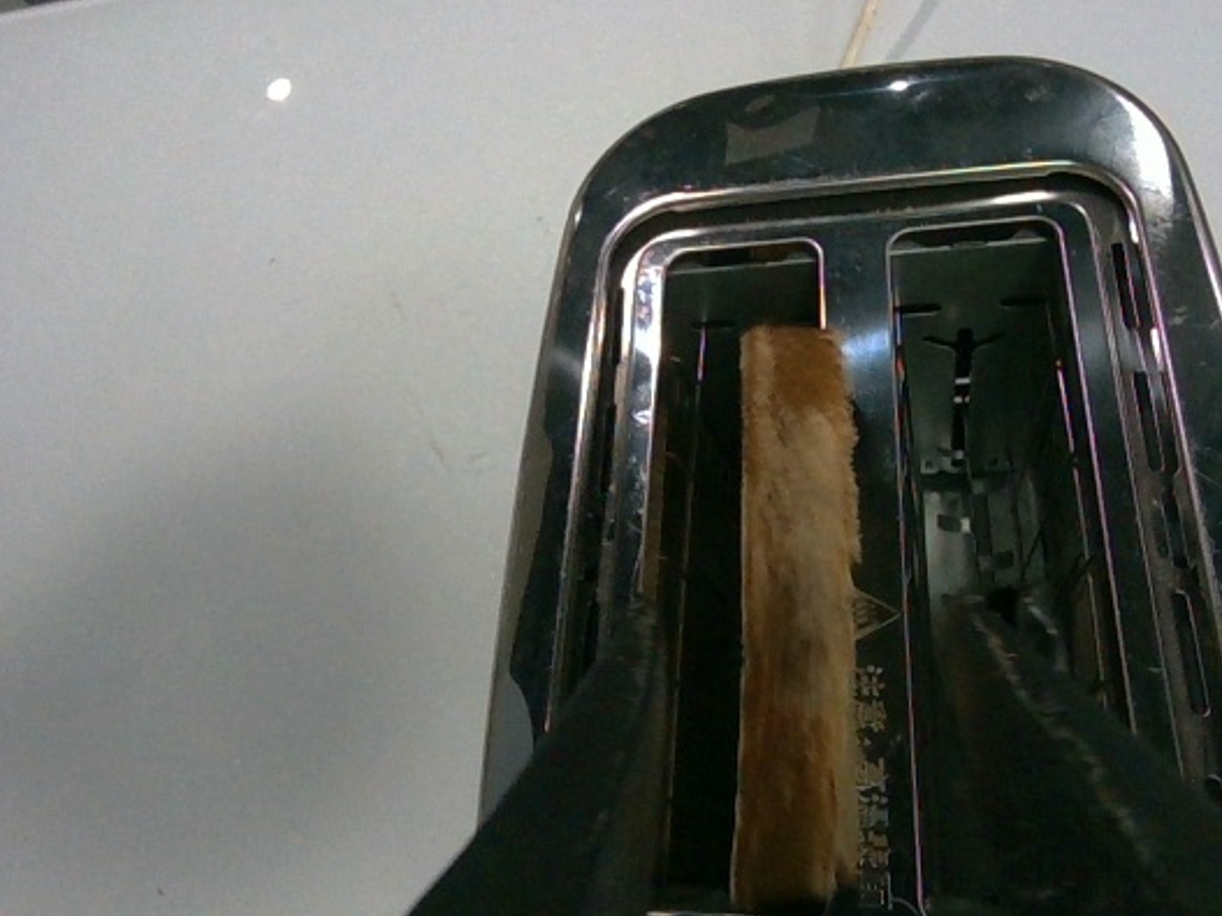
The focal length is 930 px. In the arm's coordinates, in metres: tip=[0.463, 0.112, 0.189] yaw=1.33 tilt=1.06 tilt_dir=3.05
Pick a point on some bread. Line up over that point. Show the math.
Bread: at (791, 608)
Where the gripper would land: (828, 727)
Gap right in the picture ~ -0.003 m
Gap up in the picture ~ 0.018 m
Picture right, in the arm's axes = (cos(yaw), sin(yaw)) = (cos(1.33), sin(1.33)) = (0.238, 0.971)
Picture up, in the arm's axes = (-sin(yaw), cos(yaw)) = (-0.971, 0.238)
Move = gap right * picture right + gap up * picture up = -0.003 * (0.238, 0.971) + 0.018 * (-0.971, 0.238) = (-0.018, 0.001) m
Target = tip + move = (0.463, 0.112) + (-0.018, 0.001) = (0.445, 0.113) m
Length of the move = sqrt((-0.018)**2 + 0.001**2) = 0.018 m
Already lined up (within 0.02 m)? 0.018 < 0.02, so yes
